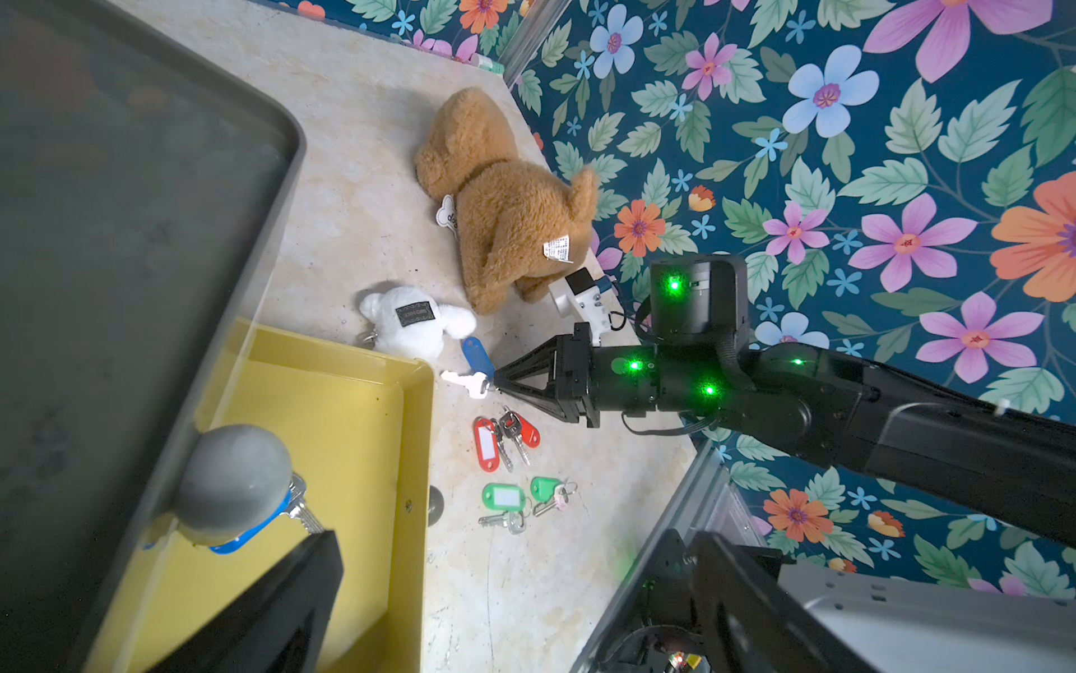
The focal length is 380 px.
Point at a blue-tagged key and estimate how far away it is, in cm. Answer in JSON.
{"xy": [476, 356], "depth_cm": 40.4}
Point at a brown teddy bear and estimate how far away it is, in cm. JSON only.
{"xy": [517, 208], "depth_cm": 37.0}
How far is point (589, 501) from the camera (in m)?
0.437
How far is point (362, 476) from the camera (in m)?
0.295
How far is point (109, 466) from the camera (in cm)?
7.5
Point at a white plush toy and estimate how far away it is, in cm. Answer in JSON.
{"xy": [409, 318], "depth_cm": 32.9}
